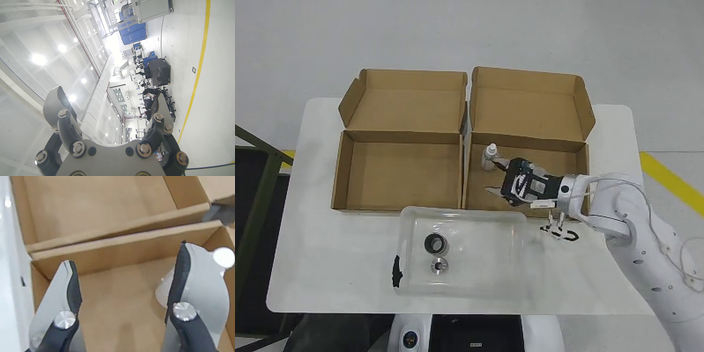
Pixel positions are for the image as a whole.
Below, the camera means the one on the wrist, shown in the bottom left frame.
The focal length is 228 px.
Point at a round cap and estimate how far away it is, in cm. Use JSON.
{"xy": [224, 258], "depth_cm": 16.0}
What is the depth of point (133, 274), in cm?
29.6
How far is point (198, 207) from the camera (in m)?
0.261
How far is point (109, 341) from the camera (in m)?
0.266
